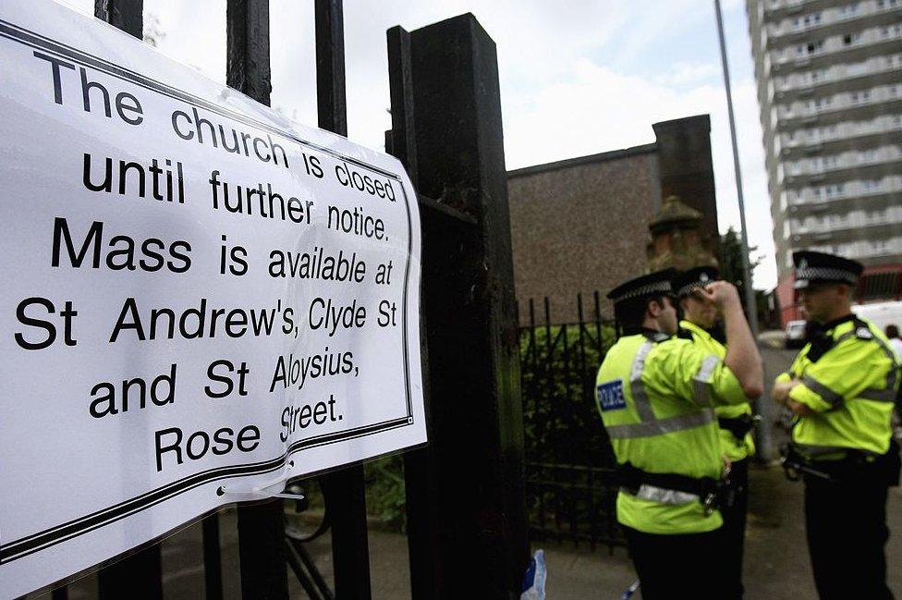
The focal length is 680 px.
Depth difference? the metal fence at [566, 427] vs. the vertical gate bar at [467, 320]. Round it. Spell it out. Two hundred twenty-nine centimetres
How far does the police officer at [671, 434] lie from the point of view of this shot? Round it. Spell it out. Two hundred twenty-four centimetres
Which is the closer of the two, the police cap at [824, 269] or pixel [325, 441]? Pixel [325, 441]
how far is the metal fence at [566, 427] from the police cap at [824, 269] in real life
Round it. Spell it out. One hundred fifty-one centimetres
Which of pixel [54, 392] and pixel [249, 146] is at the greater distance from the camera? Pixel [249, 146]
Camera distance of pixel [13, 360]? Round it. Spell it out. Ninety centimetres
